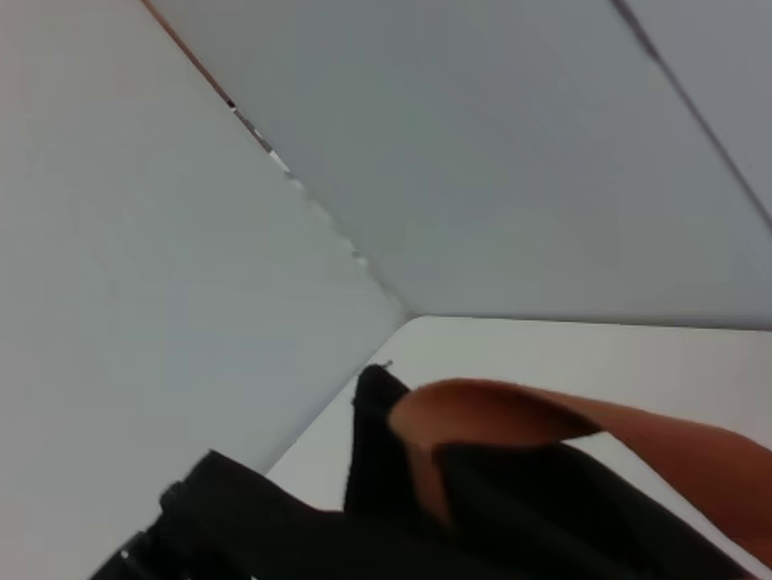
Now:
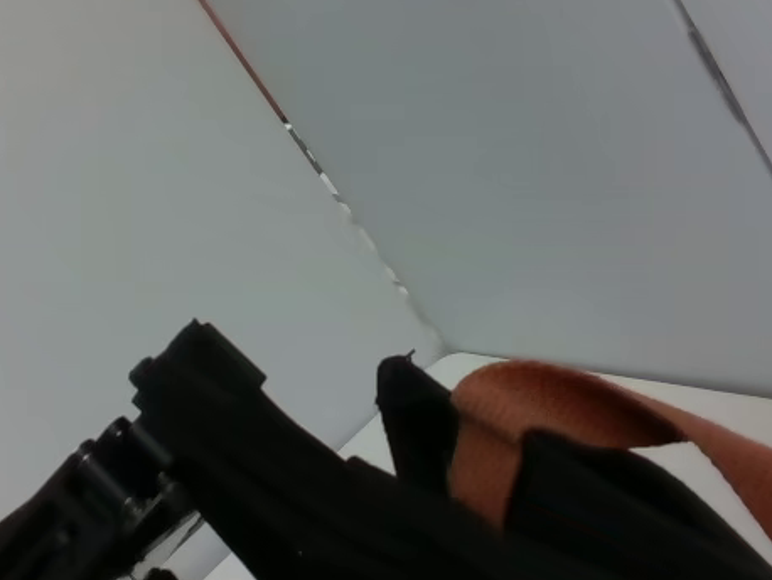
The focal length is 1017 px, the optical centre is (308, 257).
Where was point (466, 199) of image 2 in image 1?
[410, 164]
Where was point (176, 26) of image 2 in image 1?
[112, 18]
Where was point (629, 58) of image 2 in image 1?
[544, 7]
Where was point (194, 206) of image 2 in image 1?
[148, 196]
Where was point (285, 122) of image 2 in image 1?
[231, 106]
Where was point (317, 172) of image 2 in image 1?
[266, 150]
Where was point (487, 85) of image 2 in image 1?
[416, 47]
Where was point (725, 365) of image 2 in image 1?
[671, 300]
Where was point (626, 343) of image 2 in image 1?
[577, 289]
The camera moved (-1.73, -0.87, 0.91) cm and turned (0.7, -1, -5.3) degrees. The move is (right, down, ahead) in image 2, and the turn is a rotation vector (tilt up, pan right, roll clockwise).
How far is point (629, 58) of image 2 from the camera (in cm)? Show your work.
Match in image 1: (544, 7)
Lens distortion: small
With the camera's turn undone = (544, 7) rotated by (-0.7, 1, 5.3) degrees = (584, 43)
Shift in x = 584 - 629 = -45 px
Pixels from centre = 584 - 308 = 276 px
Depth = (focal length * move right - pixels from centre * move ahead) / shift = (1017 * (-1.73) - 276 * 0.91) / (-45) = (-1759.41 - 251.16) / (-45) = -2010.57 / (-45) = 44.7 cm
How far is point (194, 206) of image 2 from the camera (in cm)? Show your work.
Match in image 1: (148, 196)
Lens distortion: small
With the camera's turn undone = (148, 196) rotated by (-0.7, 1, 5.3) degrees = (172, 195)
Shift in x = 172 - 194 = -22 px
Pixels from centre = 172 - 308 = -136 px
Depth = (focal length * move right - pixels from centre * move ahead) / shift = (1017 * (-1.73) - (-136) * 0.91) / (-22) = (-1759.41 - (-123.76)) / (-22) = -1635.65 / (-22) = 74.3 cm
